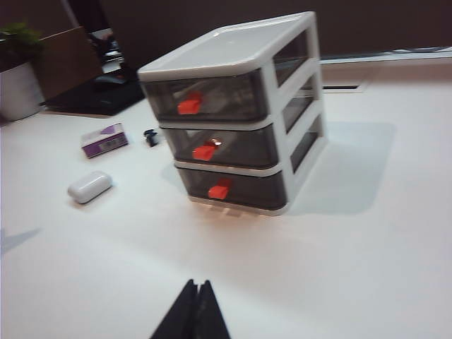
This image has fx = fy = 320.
The drawer is approximately 4.0 cm in width.
